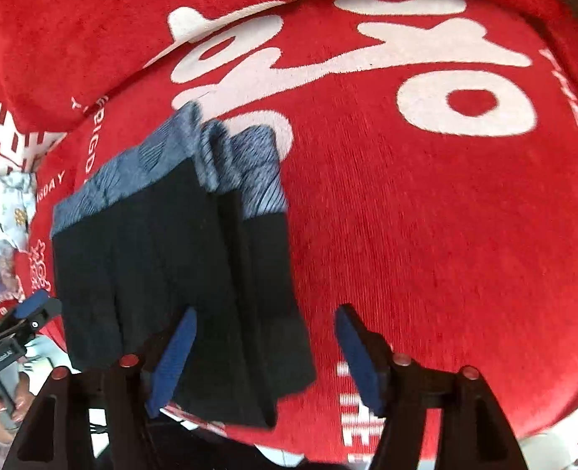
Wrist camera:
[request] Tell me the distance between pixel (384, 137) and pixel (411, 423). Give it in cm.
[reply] ~15.8 centimetres
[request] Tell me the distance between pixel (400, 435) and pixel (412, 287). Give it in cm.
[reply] ~11.1 centimetres
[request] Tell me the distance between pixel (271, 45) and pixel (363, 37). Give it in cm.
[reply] ~8.3 centimetres
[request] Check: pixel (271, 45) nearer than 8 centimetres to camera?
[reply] no
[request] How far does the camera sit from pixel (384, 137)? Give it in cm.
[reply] Approximately 15.5 centimetres.
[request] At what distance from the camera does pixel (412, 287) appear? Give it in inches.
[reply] Around 5.7 inches.
